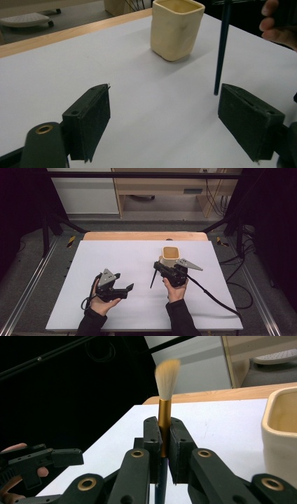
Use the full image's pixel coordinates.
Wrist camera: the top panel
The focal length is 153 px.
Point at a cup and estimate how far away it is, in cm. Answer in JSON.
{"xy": [177, 28], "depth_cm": 27.6}
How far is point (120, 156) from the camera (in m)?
0.198
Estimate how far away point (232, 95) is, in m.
0.085
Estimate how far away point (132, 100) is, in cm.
26.2
